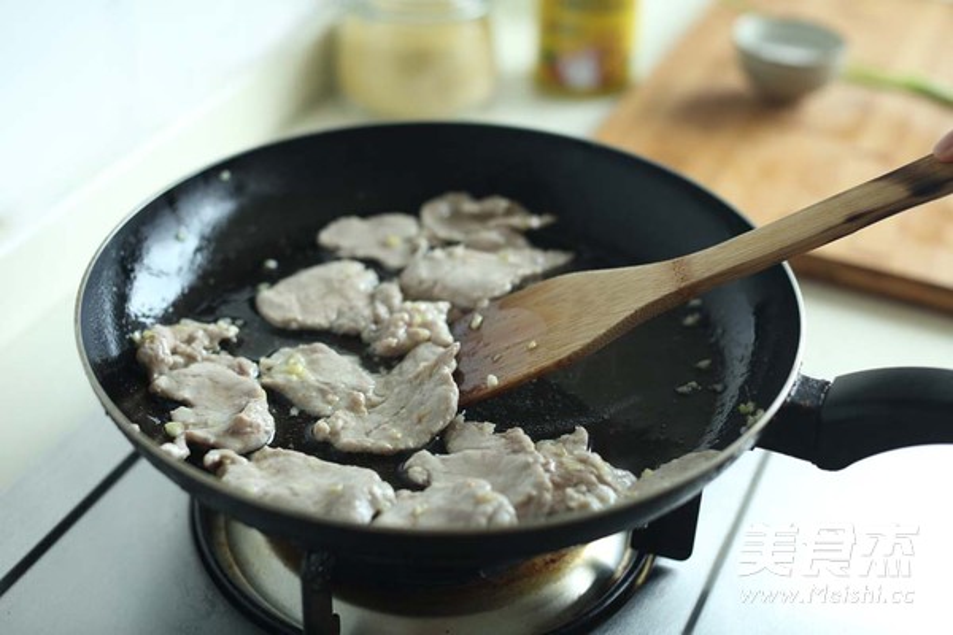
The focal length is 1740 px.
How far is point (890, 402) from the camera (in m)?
0.630
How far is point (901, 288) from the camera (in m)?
0.834
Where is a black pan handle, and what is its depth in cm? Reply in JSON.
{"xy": [863, 415], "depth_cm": 63.4}
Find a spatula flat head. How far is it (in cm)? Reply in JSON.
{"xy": [553, 326], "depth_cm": 71.3}
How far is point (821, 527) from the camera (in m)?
0.709
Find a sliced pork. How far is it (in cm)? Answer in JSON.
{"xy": [305, 483], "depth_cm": 64.7}
